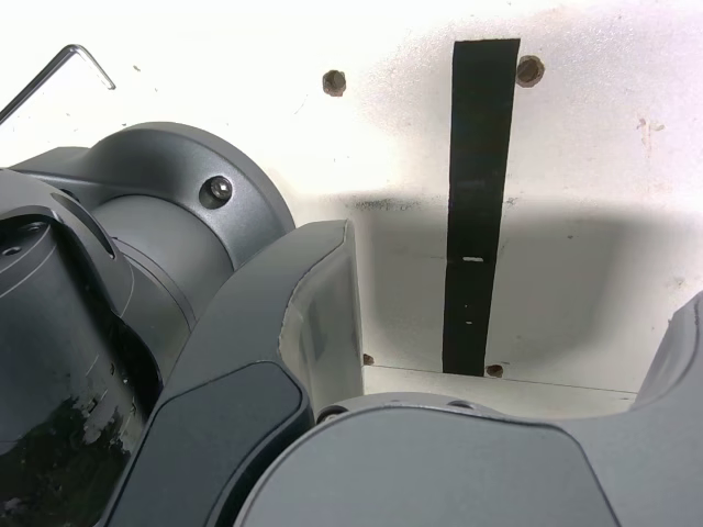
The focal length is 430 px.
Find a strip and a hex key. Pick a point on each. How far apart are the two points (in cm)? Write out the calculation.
Strip: pixel (479, 198), depth ~ 16.2 cm
Hex key: pixel (51, 70), depth ~ 16.9 cm
Offset in the image plane ~ 17.6 cm
Depth offset = 16.9 - 16.2 = 0.7 cm
Distance = sqrt(offset in the image plane**2 + depth offset**2) = sqrt(17.6**2 + 0.7**2) = 17.6 cm
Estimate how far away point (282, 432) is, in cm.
6.5
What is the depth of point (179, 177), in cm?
16.2
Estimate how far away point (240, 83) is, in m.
0.157
